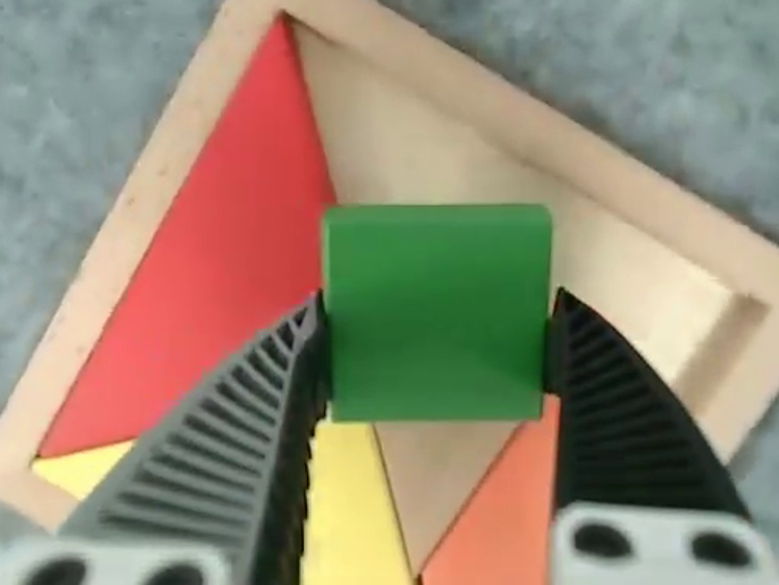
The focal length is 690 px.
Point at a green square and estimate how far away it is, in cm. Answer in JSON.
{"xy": [435, 290], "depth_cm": 11.6}
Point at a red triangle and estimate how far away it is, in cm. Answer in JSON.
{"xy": [233, 256], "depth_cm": 13.2}
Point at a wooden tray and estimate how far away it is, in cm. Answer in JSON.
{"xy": [418, 125], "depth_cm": 13.4}
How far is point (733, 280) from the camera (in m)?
0.128
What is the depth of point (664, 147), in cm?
13.3
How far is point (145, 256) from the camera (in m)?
0.133
